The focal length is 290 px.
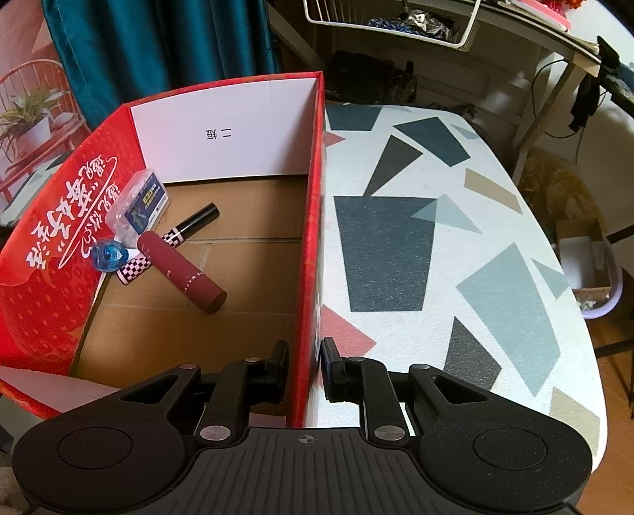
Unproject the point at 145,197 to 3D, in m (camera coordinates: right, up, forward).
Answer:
(-0.174, 0.086, 0.275)

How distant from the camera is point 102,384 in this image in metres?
0.20

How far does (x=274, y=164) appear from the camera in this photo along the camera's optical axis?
1.024 ft

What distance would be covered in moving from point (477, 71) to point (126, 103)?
3.492 feet

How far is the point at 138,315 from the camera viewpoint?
0.24m

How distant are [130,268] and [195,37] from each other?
0.46 metres

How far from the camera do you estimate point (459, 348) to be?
0.711 ft

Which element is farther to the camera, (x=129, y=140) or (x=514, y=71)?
(x=514, y=71)

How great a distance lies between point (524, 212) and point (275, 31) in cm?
74.6

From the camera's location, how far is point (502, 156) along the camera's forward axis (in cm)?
89.1

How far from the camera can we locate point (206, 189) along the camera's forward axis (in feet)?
1.08

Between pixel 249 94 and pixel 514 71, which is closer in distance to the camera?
pixel 249 94

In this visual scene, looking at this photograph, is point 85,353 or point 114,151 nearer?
point 85,353

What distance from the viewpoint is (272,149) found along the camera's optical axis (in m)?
0.30

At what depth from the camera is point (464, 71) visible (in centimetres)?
74.9

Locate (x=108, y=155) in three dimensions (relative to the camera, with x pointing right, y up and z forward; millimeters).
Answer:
(-211, 130, 242)

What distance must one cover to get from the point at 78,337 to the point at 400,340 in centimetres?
28.8

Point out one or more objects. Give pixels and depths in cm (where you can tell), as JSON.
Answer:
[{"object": "maroon tube", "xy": [182, 271], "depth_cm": 23.8}, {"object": "red cardboard box", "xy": [312, 237]}, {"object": "lilac bin", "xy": [594, 273]}, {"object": "checkered black pen", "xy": [178, 237], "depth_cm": 27.4}, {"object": "wire basket", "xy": [392, 20]}, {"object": "clear plastic case", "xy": [136, 204]}]
